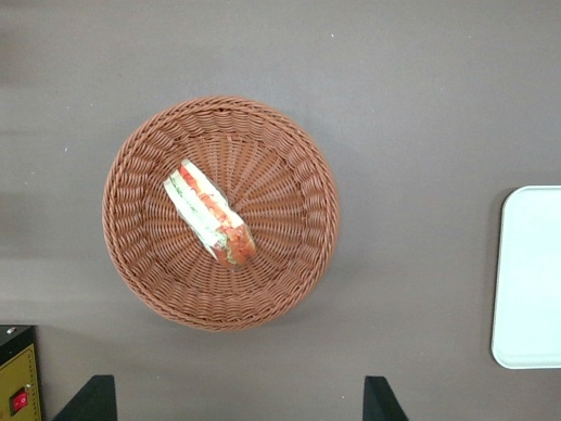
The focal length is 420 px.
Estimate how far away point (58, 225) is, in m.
0.578
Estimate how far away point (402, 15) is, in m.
0.536
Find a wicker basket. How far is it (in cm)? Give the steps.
Pixel: (272, 174)
Endpoints: (103, 213), (338, 213)
Apparent span = 338 − 103 = 235 px
True span ≈ 29.0 cm
Distance from the camera = focal length × true span ÷ apparent span = 420 × 29.0 ÷ 235 = 51.8 cm
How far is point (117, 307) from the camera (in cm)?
59.9
